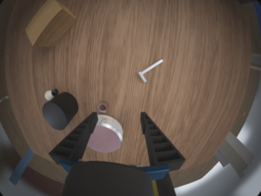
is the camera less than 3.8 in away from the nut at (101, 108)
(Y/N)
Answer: N
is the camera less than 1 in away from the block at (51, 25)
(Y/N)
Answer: N
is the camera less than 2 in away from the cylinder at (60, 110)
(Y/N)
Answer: N
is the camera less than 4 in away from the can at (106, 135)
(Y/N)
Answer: N
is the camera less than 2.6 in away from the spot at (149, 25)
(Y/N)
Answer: N
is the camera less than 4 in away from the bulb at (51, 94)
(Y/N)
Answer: N
